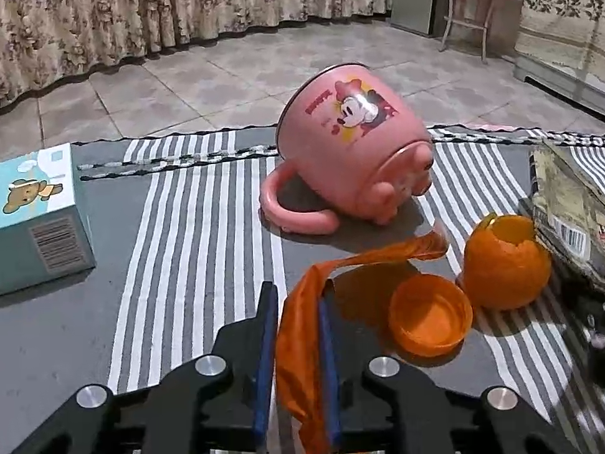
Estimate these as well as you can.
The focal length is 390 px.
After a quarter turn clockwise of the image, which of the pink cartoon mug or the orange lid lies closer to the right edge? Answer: the pink cartoon mug
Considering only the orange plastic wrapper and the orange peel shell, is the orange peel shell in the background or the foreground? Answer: the background
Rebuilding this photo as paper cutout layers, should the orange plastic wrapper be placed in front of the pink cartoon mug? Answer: yes
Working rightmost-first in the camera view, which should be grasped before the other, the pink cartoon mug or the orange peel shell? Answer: the orange peel shell
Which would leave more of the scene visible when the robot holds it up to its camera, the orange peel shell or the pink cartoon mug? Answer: the orange peel shell
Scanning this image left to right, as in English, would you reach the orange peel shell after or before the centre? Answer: after
